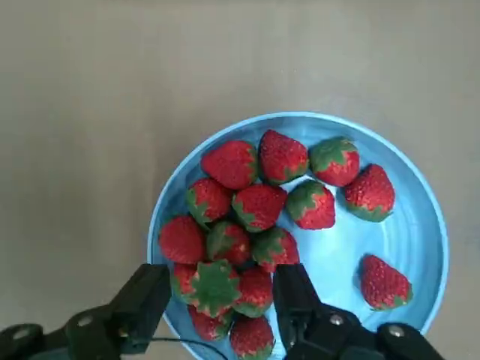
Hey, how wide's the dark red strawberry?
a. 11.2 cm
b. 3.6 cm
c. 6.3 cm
b

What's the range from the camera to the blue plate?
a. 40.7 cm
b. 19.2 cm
b

